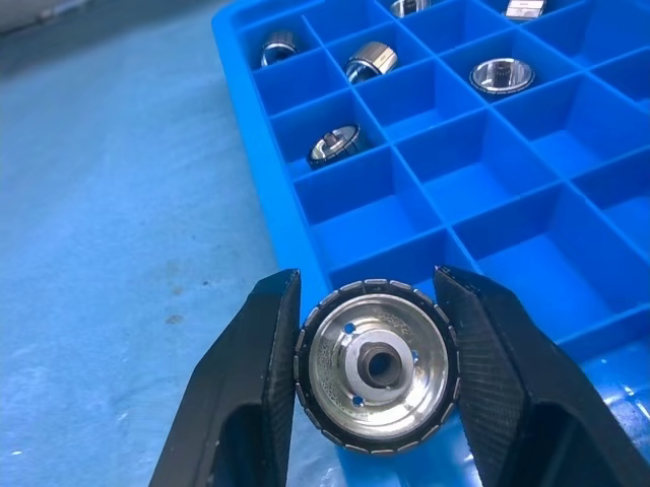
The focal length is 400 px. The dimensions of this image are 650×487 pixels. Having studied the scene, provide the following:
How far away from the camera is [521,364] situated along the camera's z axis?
60 millimetres

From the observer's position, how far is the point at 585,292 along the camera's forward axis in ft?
0.521

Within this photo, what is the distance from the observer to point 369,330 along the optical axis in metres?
0.082

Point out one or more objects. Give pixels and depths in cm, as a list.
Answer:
- unmarked metal roller [378,367]: 8.0 cm

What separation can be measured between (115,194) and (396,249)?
0.229m

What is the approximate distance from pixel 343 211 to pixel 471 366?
0.477 feet

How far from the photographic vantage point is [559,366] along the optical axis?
0.198ft

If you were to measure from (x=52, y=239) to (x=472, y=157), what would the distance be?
0.926 feet

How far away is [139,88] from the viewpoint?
1.260 feet

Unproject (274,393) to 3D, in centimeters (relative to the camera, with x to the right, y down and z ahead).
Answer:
(-0.8, 2.3, 6.2)

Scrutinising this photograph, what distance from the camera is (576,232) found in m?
0.160

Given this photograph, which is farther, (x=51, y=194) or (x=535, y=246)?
(x=51, y=194)

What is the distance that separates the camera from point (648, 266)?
0.130 meters

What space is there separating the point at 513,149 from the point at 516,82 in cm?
5.9

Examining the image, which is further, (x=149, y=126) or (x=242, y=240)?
(x=149, y=126)

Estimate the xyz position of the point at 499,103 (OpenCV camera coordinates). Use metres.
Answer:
(0.085, -0.069, 0.193)

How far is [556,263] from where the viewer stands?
6.69 inches

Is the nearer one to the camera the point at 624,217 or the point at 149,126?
the point at 624,217
